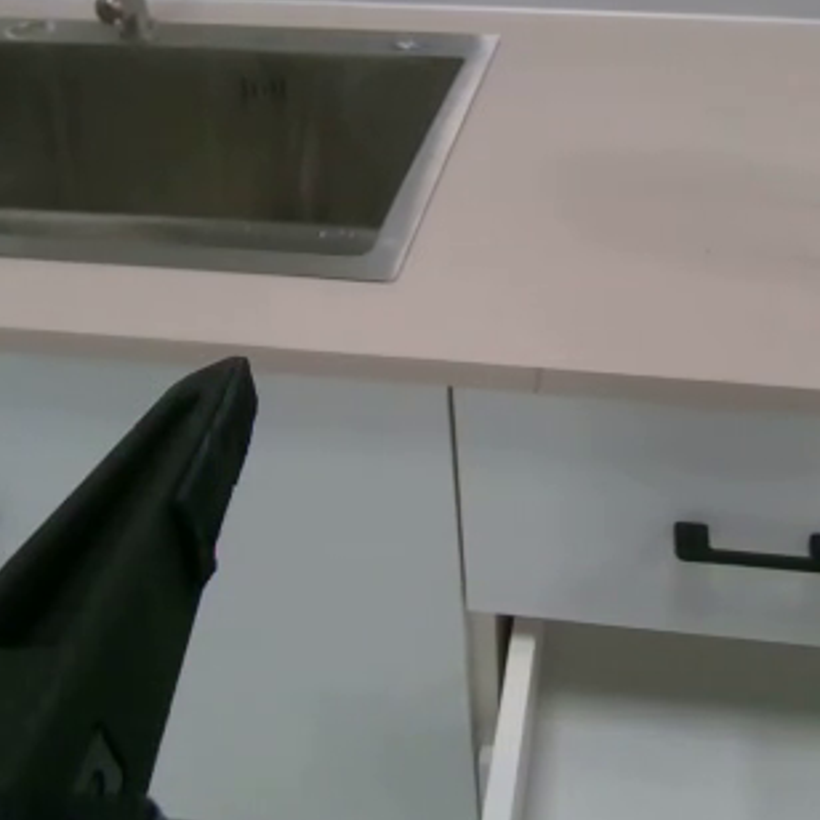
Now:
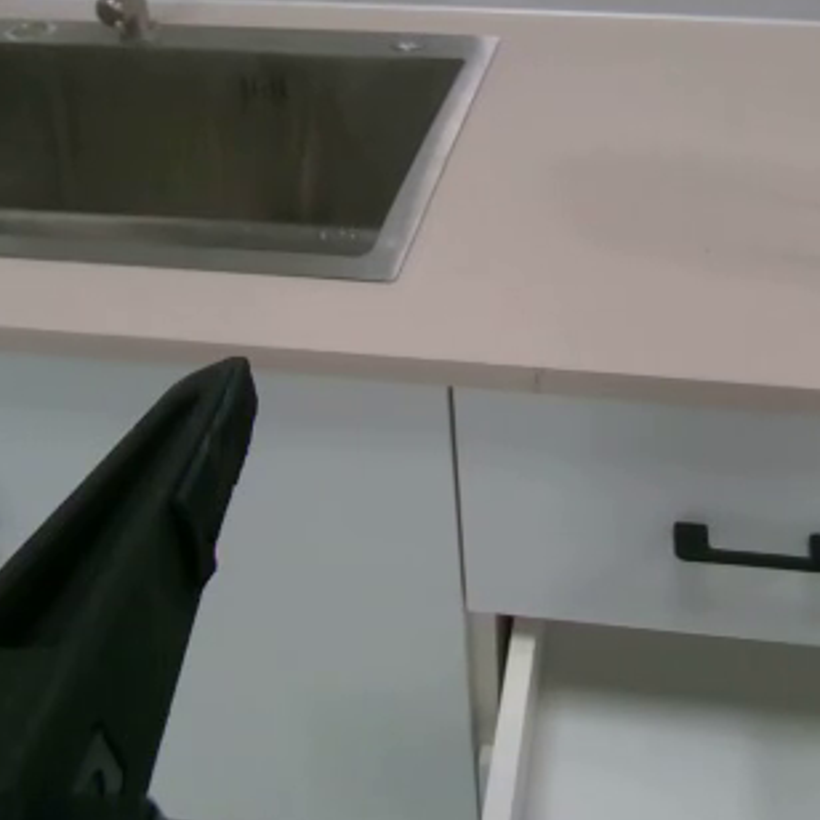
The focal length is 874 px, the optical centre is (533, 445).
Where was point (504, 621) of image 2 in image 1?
[504, 621]
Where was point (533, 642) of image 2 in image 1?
[533, 643]
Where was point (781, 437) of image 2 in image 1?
[781, 438]
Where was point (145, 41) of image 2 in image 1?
[143, 40]
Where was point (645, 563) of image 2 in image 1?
[645, 563]
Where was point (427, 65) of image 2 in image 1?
[426, 63]
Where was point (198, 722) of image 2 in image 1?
[198, 722]
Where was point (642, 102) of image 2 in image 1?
[643, 101]
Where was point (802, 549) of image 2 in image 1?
[803, 549]
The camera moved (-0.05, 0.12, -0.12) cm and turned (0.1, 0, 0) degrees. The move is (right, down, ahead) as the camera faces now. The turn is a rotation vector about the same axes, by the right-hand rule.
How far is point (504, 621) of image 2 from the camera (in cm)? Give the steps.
Match in image 1: (504, 621)
Lens distortion: small
Without the rotation = (504, 621) rotated by (-0.1, 0, 0) degrees = (504, 623)
Parallax in y = 623 − 621 = 2 px, too small to triangulate
Estimated depth ≈ 64.9 cm
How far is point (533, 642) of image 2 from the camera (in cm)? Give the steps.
Match in image 1: (533, 643)
Lens distortion: small
Without the rotation = (533, 643) rotated by (-0.1, 0, 0) degrees = (533, 645)
Parallax in y = 645 − 642 = 3 px, too small to triangulate
Estimated depth ≈ 63.4 cm
